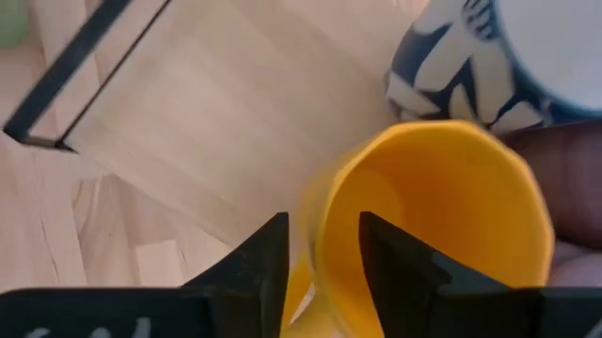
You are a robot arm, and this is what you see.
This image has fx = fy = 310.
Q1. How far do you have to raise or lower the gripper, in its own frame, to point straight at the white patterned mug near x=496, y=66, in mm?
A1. up by 53 millimeters

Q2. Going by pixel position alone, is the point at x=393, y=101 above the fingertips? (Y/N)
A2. Y

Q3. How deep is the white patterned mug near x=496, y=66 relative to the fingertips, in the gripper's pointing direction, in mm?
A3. 18 millimeters

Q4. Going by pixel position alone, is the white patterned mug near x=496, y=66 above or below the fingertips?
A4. above

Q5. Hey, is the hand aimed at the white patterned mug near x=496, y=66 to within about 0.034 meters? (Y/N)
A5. N

